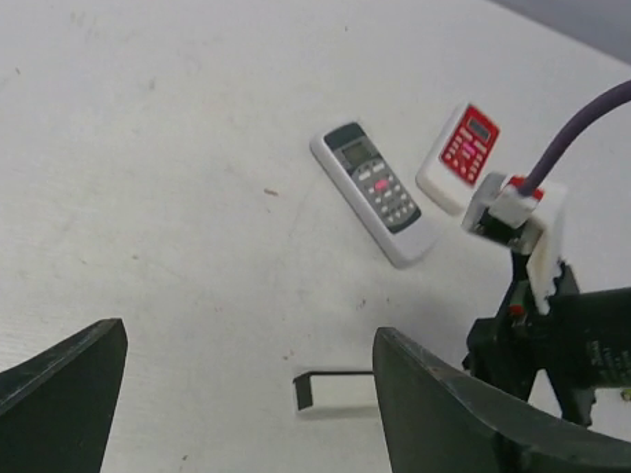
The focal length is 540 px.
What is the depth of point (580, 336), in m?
0.295
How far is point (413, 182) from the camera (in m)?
0.495
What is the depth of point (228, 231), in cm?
40.0
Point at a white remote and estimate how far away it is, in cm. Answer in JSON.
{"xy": [345, 151], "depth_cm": 45.1}
